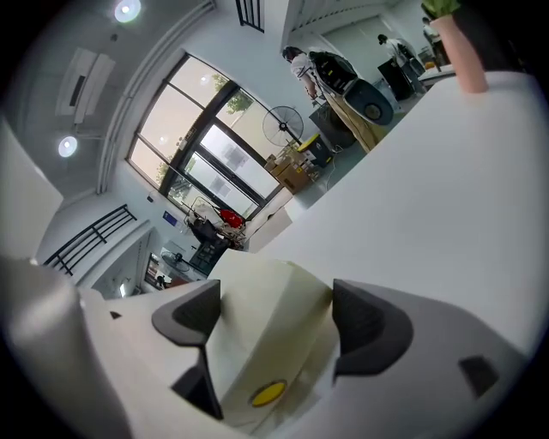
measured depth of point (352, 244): 0.113 metres
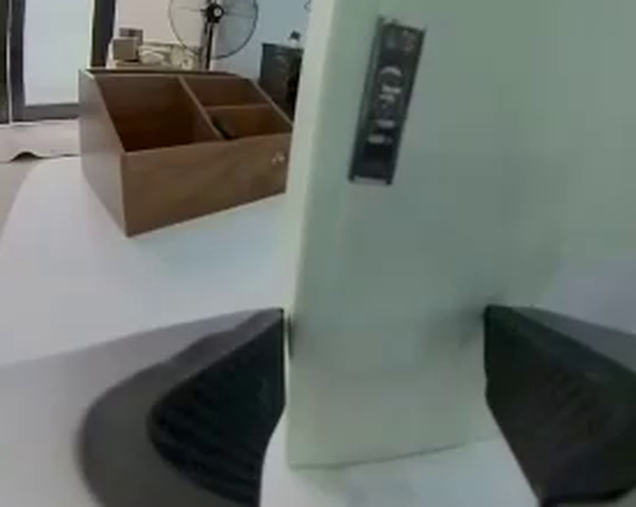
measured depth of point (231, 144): 0.307 metres
